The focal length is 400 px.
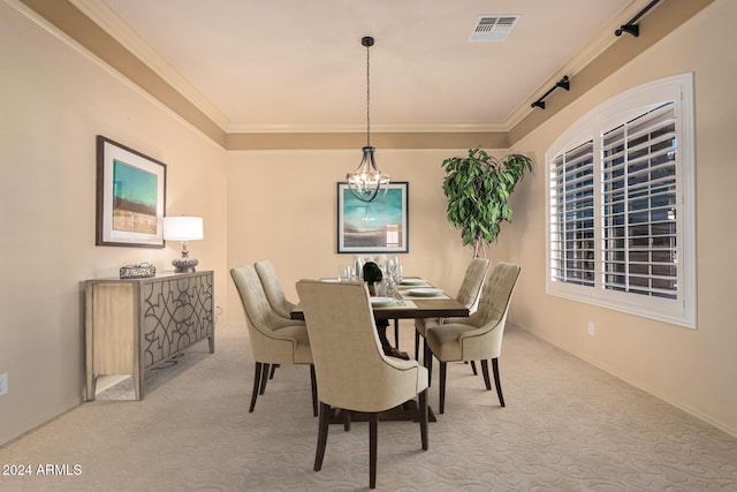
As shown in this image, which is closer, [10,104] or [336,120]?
[10,104]

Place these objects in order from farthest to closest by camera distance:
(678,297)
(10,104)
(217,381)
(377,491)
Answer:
1. (217,381)
2. (678,297)
3. (10,104)
4. (377,491)

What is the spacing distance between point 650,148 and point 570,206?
1235 mm

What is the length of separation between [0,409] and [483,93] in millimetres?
5050

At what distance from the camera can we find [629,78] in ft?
10.5

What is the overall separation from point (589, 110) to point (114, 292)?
14.3 ft

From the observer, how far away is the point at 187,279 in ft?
12.1

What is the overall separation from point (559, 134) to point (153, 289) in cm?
425

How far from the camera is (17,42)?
234 centimetres

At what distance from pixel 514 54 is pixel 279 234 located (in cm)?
377

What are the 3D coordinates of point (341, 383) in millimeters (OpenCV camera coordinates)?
(-129, 651, 1885)

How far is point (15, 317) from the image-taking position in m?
2.33

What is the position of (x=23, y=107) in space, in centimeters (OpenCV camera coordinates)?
(-207, -83, 238)

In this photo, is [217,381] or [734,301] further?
[217,381]

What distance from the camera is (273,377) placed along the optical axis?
344 cm

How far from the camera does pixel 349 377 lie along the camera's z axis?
6.11 ft

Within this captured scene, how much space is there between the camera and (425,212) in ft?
19.2

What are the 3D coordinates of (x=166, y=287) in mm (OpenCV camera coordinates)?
(-1680, 345, 3297)

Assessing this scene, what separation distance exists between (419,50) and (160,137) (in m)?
2.66

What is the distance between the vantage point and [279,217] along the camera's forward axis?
19.1ft

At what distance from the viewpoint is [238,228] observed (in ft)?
19.0

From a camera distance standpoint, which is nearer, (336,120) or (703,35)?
(703,35)

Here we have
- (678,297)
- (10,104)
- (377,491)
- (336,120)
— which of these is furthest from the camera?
(336,120)
